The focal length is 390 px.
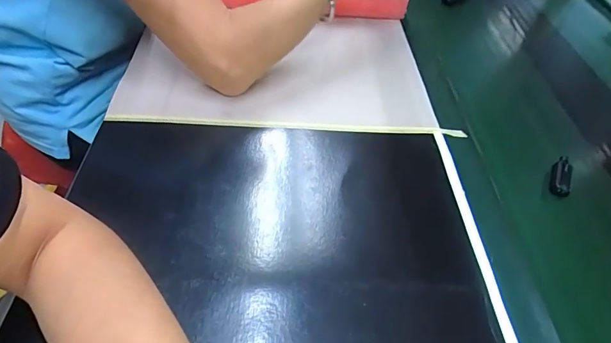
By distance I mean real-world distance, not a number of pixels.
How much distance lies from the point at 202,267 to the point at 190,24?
23.1 cm

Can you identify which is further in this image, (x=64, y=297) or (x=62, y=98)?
(x=62, y=98)

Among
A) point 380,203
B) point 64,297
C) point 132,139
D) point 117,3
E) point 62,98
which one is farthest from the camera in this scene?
point 62,98

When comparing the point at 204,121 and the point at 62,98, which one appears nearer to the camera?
the point at 204,121

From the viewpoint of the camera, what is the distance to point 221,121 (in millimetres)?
427

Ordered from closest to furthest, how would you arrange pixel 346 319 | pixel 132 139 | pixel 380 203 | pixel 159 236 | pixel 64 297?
pixel 64 297, pixel 346 319, pixel 159 236, pixel 380 203, pixel 132 139

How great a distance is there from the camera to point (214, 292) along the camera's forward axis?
0.295m

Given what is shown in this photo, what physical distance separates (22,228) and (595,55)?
1.044 m

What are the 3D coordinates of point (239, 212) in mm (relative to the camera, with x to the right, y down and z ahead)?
(-59, 36, 349)

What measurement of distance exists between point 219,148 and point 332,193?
0.128 meters

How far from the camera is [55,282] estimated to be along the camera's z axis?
8.57 inches

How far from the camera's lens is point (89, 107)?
586 mm

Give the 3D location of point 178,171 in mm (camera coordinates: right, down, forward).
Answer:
(-125, 0, 384)

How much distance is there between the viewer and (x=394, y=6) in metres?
0.583

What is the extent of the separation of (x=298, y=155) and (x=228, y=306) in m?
0.169

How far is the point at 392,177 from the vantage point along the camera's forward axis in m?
0.391

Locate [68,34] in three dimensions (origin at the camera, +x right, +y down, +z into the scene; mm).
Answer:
(-313, -182, 515)

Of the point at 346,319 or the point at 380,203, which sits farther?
the point at 380,203

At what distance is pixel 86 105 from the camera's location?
0.584 metres

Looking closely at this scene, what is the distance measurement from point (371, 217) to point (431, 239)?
0.055 meters

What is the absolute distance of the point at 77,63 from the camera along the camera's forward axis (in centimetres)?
54.6

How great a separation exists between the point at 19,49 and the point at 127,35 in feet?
0.438

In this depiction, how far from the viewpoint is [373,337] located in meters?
0.287
